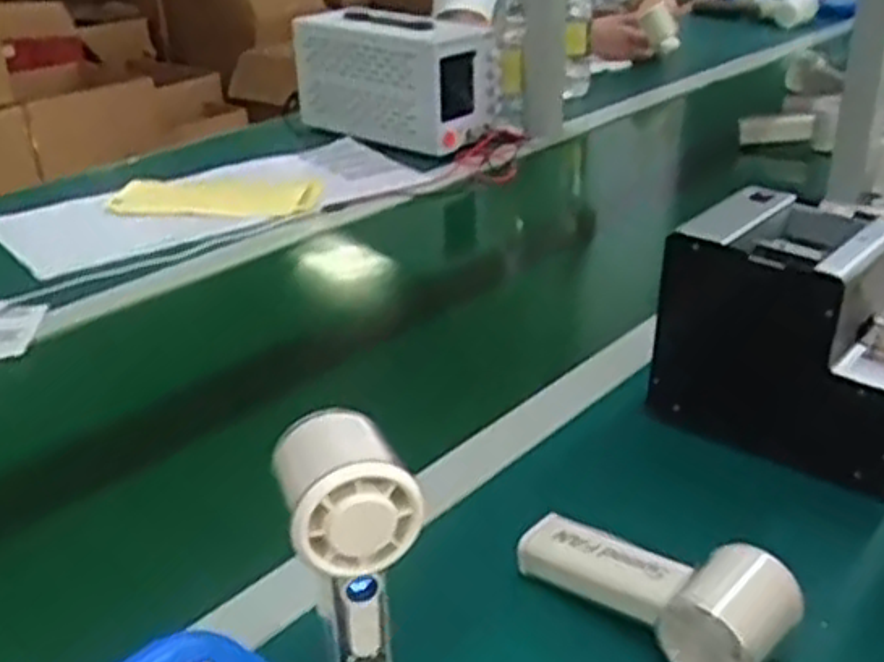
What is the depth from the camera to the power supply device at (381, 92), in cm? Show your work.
Edge pixels: (295, 68), (494, 97)
True size across the view: about 27.8 cm
Size in pixels = sqrt((494 - 295)^2 + (97 - 68)^2) = 201 px
Focal length: about 1010 px
Distance = focal length * true size / size in pixels = 1010 * 27.8 / 201 = 139.7 cm
